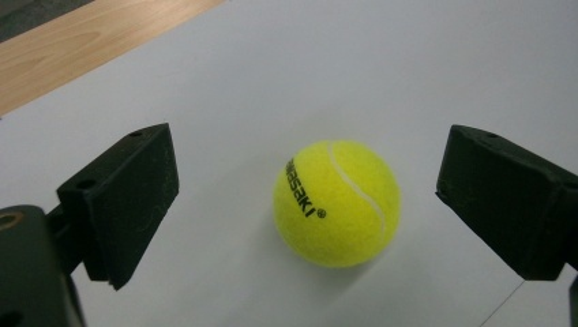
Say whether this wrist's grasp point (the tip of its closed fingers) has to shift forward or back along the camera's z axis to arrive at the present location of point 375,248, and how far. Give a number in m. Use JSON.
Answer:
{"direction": "forward", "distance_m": 0.029}

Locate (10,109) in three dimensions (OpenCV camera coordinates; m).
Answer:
(-0.231, -0.045, 0.243)

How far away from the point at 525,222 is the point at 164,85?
228mm

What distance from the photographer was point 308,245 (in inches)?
5.32

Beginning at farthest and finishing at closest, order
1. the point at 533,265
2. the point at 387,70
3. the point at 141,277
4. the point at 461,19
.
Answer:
the point at 461,19 > the point at 387,70 > the point at 141,277 > the point at 533,265

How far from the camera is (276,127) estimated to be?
0.210m

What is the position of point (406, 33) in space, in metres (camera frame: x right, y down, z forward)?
(0.097, -0.108, 0.243)

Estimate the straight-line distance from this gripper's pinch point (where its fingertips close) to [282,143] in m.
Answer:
0.098

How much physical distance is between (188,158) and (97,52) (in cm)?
15.6

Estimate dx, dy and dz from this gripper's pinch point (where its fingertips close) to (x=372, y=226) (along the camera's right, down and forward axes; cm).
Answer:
(3.2, 3.3, 2.3)

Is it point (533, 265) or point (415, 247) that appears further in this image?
point (415, 247)

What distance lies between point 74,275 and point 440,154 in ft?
0.803

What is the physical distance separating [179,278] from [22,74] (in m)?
0.237

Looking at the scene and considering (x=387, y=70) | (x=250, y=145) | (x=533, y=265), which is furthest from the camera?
(x=387, y=70)

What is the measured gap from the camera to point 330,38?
24.0 centimetres

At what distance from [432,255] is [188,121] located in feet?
0.602

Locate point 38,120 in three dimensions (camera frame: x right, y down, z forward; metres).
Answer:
(-0.182, -0.031, 0.213)

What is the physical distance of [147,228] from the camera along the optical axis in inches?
3.10

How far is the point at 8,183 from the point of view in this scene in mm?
195

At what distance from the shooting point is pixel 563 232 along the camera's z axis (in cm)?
6.2

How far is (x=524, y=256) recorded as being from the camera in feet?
0.222

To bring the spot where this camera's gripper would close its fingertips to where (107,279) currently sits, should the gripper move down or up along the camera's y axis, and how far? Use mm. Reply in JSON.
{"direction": "down", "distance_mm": 32}

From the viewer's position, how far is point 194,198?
19.1cm

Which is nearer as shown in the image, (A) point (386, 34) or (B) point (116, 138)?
(B) point (116, 138)

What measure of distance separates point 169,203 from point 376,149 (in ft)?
0.498

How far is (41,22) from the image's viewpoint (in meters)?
1.132

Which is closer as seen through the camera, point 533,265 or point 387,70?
point 533,265
